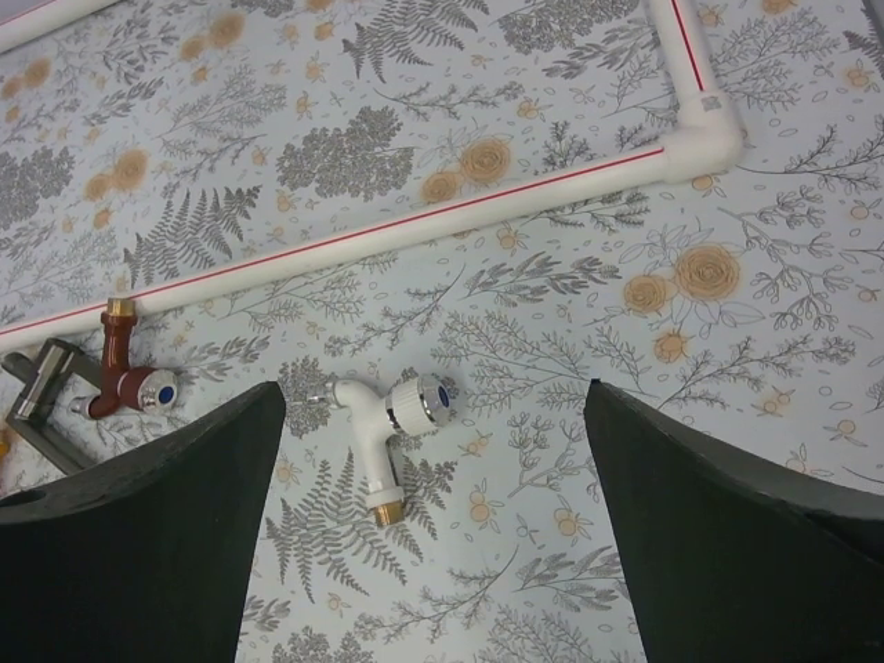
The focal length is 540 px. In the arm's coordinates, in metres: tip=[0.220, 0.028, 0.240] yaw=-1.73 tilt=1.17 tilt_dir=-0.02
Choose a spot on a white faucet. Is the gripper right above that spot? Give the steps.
White faucet: at (383, 427)
Spot straight below the gripper: (539, 443)
Error right in the picture ≈ -0.102 m
Error up in the picture ≈ 0.012 m
Picture right, in the arm's axes = (cos(yaw), sin(yaw)) = (cos(-1.73), sin(-1.73)) = (-0.159, -0.987)
Picture up, in the arm's axes = (-sin(yaw), cos(yaw)) = (0.987, -0.159)
Move = error right * picture right + error up * picture up = -0.102 * (-0.159, -0.987) + 0.012 * (0.987, -0.159) = (0.028, 0.099) m
Goal = tip + move = (0.220, 0.028) + (0.028, 0.099) = (0.248, 0.127) m
Distance to move = sqrt(0.028^2 + 0.099^2) = 0.103 m
Lined up (within 0.02 m)? 0.103 >= 0.02, so no
